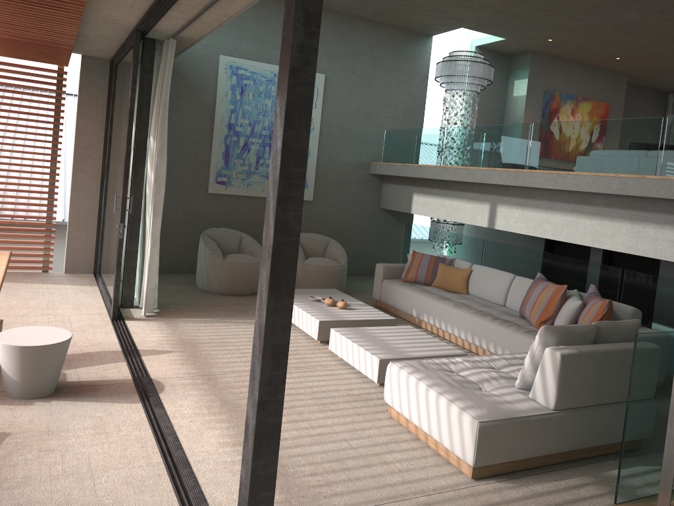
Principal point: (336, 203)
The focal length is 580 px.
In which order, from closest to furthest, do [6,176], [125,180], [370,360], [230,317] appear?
[370,360] → [125,180] → [230,317] → [6,176]

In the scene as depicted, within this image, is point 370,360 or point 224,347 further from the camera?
point 224,347

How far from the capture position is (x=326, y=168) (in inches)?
377

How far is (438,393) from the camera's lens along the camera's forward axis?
3.67 metres

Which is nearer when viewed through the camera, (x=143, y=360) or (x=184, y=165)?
(x=143, y=360)

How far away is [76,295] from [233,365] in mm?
2916

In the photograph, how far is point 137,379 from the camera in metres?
4.39

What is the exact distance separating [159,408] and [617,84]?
36.3ft

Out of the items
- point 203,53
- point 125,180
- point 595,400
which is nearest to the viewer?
point 595,400

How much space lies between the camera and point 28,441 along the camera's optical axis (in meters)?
3.36

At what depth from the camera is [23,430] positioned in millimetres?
3481

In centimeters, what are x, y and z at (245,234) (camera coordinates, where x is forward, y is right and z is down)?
(831, -130, 43)

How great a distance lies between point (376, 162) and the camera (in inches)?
383

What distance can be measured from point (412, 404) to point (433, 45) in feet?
25.9

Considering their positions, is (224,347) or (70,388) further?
(224,347)

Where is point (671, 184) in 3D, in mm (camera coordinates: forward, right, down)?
(5150, 2957, -177)

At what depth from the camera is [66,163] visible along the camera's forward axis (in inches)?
487

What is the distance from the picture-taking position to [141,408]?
12.9 feet

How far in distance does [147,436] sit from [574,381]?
2.66m

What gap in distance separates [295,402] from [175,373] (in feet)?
3.42

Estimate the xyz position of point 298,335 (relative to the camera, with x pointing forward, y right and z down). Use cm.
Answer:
(601, -40, 136)

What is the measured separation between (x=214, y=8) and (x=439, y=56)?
21.3 ft

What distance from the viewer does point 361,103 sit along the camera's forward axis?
32.0 feet
